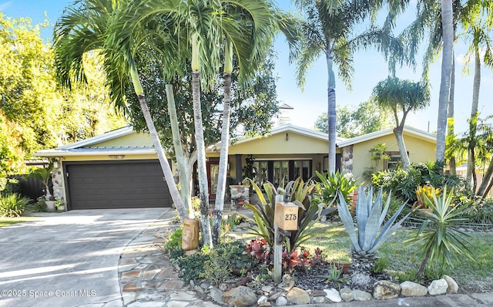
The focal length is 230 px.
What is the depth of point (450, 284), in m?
3.170
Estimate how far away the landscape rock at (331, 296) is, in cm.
307.4
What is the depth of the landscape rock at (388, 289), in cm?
308.0
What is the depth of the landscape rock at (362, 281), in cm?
324.2
